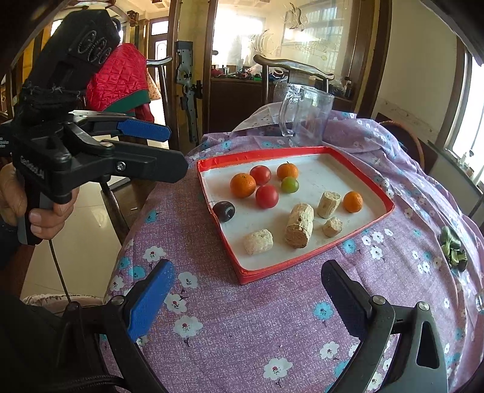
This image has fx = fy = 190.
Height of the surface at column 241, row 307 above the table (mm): 0
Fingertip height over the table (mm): 69
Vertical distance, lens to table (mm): 186
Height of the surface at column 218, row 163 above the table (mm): 20
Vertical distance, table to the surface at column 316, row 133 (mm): 53
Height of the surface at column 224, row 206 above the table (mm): 23
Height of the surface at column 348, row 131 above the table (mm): 63
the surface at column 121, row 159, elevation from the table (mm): 145
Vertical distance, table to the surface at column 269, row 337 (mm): 0
